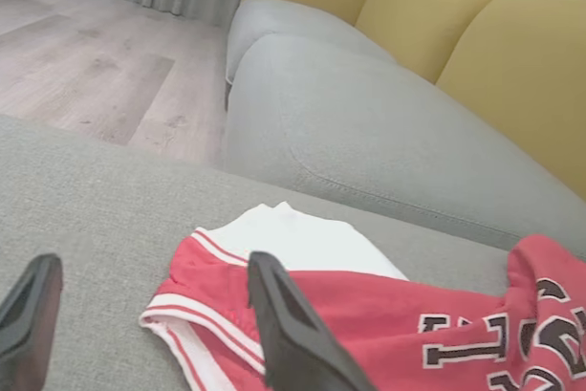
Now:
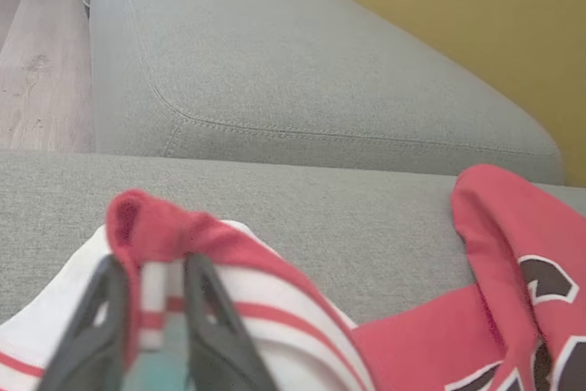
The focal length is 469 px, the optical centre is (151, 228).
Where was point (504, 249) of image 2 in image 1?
[532, 283]
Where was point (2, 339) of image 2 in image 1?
[209, 236]
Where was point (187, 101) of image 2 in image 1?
[314, 163]
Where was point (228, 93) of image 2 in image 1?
[348, 163]
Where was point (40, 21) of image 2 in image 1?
[185, 89]
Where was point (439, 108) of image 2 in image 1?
[531, 211]
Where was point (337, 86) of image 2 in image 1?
[441, 176]
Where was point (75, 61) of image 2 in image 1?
[208, 126]
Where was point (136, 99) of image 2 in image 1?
[272, 156]
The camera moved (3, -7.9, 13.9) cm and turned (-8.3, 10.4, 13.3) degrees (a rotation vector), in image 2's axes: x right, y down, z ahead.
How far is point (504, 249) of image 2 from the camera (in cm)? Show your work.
Match in image 1: (532, 283)
Lens distortion: too large to triangulate
Estimated depth ~ 22.9 cm
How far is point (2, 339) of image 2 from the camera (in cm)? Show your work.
Match in image 1: (209, 236)
Lens distortion: small
With the camera's turn undone = (209, 236) rotated by (8.3, -10.4, -13.3) degrees = (117, 165)
Shift in y = 165 - 339 = -174 px
Pixels from centre = 165 - 228 = -63 px
Depth = (focal length * move down - pixels from centre * move ahead) / shift = (469 * (-7.9) - (-63) * 13.9) / (-174) = (-3705.1 - (-875.7)) / (-174) = -2829.4 / (-174) = 16.3 cm
